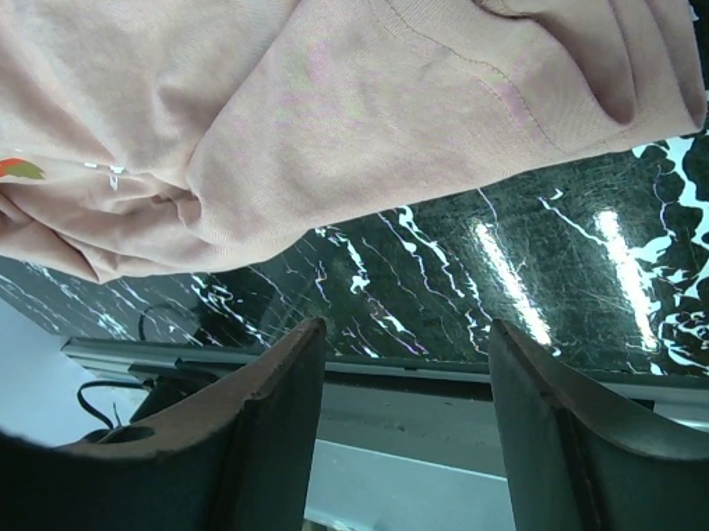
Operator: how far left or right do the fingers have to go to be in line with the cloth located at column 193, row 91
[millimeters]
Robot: 90 millimetres to the left
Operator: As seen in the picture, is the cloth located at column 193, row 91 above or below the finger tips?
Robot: above
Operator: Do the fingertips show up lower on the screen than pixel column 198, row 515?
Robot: no
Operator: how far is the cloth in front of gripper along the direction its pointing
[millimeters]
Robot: 120 millimetres
